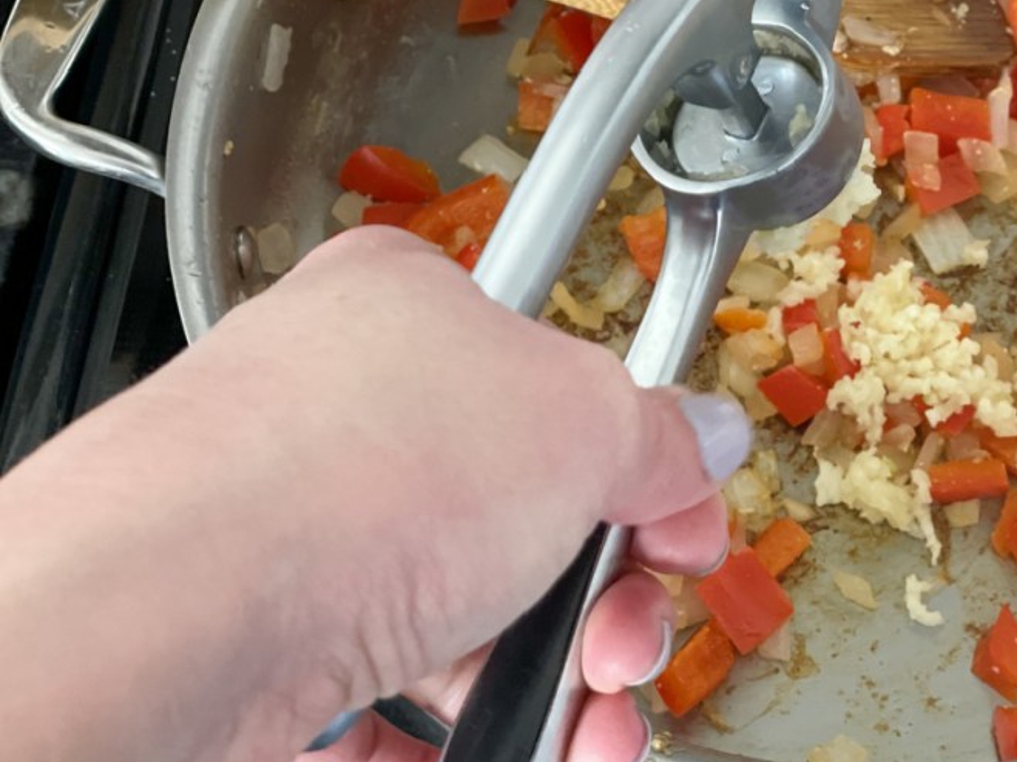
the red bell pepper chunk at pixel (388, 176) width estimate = 12 mm
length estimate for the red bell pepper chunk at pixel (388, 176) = 21 mm
